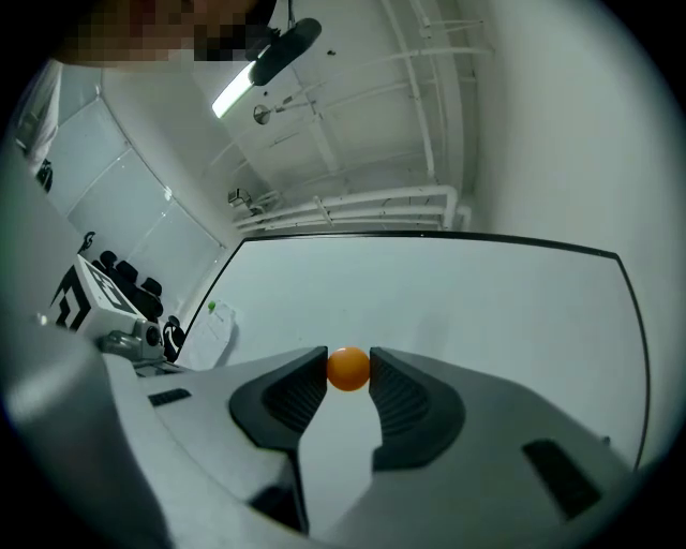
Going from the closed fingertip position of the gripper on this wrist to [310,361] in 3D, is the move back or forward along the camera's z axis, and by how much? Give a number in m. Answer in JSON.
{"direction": "back", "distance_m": 0.023}

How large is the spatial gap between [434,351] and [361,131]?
2225 mm

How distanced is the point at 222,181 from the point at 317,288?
3348 millimetres

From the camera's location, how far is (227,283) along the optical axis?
17.67 inches

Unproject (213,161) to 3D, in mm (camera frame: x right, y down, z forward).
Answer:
(-1893, -1591, 1669)

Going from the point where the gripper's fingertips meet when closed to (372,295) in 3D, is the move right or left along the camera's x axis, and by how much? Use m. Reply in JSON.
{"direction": "right", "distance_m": 0.053}

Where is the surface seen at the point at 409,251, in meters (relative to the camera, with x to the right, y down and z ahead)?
(0.123, -0.040, 0.298)

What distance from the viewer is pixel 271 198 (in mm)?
2286

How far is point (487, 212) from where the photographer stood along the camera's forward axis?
46.48 inches

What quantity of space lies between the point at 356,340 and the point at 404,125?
6.967 feet

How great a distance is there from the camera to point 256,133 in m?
1.86

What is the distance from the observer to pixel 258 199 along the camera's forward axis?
246.1 cm

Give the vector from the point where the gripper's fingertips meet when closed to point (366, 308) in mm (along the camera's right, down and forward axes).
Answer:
(41, 7, 157)

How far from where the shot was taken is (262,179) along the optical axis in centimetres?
261.3

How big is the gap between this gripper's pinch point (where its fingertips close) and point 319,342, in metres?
0.17

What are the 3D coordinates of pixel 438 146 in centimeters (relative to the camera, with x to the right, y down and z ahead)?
(90.5, -122.1, 121.0)

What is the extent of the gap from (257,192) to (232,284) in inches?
126.59

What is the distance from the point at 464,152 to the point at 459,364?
1945mm

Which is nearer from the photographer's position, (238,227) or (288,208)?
(288,208)

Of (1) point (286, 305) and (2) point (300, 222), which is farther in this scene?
(2) point (300, 222)

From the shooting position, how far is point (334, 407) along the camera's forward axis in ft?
0.62

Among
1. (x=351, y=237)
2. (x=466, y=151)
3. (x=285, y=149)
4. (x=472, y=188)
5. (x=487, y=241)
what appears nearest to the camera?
(x=487, y=241)

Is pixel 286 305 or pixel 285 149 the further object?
pixel 285 149

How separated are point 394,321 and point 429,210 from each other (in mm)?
1385

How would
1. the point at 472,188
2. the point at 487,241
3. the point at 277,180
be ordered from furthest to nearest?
the point at 277,180 → the point at 472,188 → the point at 487,241

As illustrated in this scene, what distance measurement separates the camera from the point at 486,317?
0.19m

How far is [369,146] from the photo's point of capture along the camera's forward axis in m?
1.67
